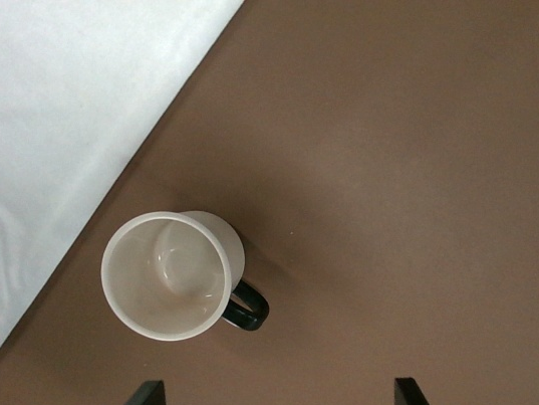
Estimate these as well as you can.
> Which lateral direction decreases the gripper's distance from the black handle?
Left
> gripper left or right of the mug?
Right
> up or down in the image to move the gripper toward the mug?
Up
